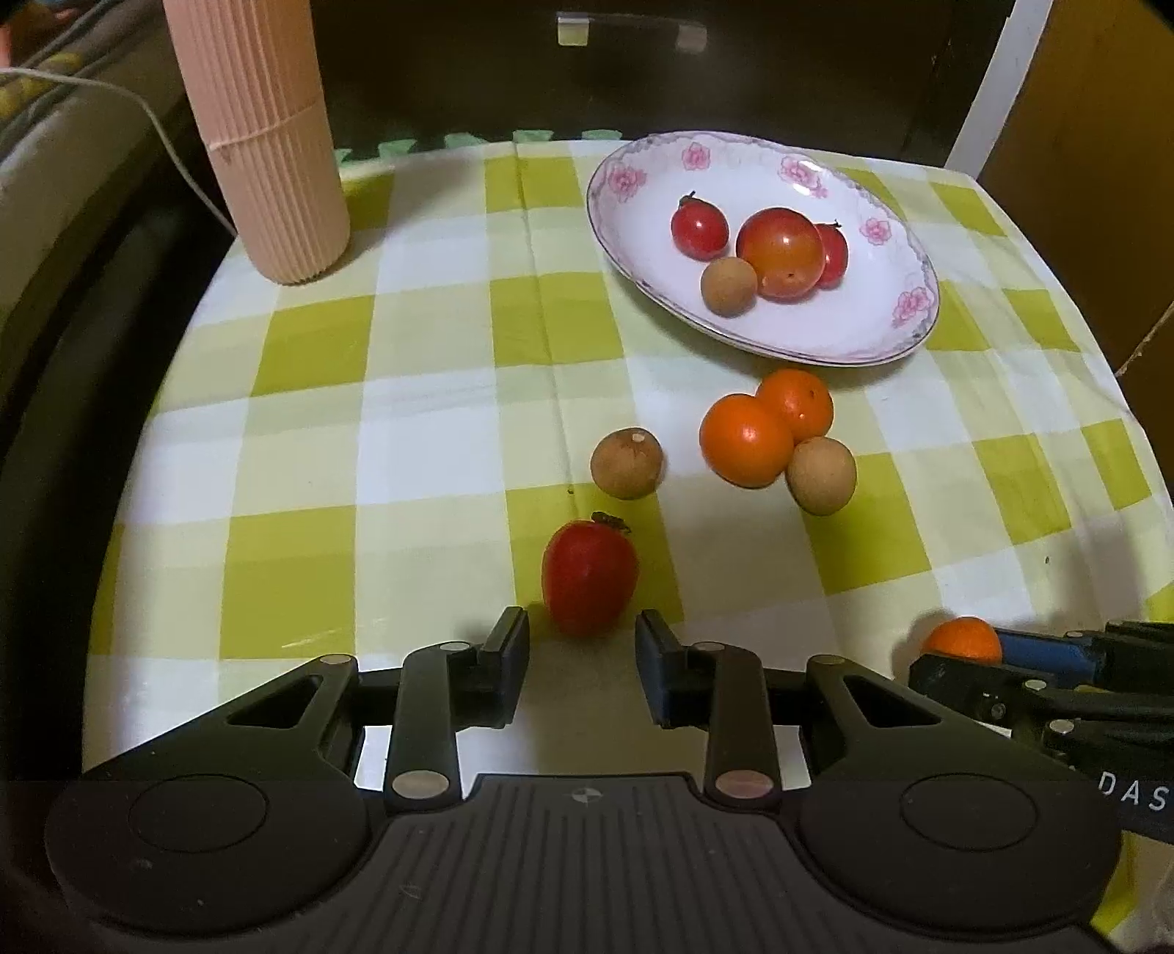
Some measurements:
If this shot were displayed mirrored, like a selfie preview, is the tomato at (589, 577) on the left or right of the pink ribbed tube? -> left
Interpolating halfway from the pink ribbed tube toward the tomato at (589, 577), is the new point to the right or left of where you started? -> right
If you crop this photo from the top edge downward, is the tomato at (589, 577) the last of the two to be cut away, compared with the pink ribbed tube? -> yes
